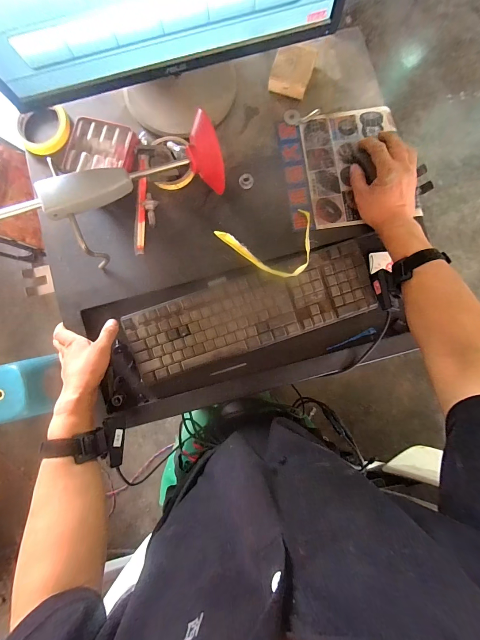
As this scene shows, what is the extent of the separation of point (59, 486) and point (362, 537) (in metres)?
0.333

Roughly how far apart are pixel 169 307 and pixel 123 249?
5.10 inches

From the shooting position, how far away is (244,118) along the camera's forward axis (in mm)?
485

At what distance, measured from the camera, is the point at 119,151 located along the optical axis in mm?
471

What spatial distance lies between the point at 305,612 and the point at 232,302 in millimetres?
364

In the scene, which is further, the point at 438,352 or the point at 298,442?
the point at 298,442

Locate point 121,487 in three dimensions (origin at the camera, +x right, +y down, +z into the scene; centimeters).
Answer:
(-59.6, 84.6, 136.9)

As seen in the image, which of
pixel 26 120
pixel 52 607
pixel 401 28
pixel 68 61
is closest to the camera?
pixel 52 607

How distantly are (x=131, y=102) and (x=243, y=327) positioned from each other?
45.1 centimetres

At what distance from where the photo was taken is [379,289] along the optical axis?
0.446 meters

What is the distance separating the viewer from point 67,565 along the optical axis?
0.286 meters

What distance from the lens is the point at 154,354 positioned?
1.494ft

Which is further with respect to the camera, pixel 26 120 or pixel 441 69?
pixel 441 69

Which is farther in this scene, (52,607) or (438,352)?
(438,352)

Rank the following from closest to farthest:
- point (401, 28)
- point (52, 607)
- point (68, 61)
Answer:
point (52, 607)
point (68, 61)
point (401, 28)

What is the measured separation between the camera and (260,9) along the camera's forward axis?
1.213ft

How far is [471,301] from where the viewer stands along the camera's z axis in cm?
32.3

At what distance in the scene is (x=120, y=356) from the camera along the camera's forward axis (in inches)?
18.90

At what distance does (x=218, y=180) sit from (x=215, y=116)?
16.6 centimetres

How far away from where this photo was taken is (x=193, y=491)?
0.413m

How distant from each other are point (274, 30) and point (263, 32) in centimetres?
1.7

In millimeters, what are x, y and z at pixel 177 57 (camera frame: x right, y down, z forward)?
(-90, -382, 394)

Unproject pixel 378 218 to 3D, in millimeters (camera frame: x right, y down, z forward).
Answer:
(218, -160, 429)
